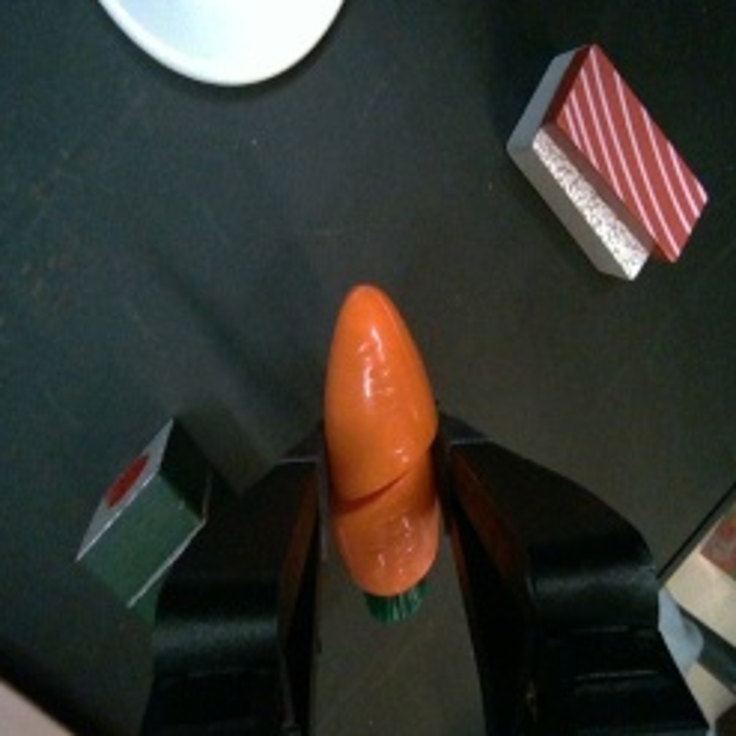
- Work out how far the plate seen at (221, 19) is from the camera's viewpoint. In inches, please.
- 6.3 inches
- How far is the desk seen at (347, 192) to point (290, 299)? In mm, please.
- 40 millimeters
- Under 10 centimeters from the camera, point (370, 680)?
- no
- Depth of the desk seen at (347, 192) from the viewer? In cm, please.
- 18.7 centimeters
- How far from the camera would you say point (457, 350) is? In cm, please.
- 21.3 centimeters
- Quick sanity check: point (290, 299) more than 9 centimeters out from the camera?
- yes
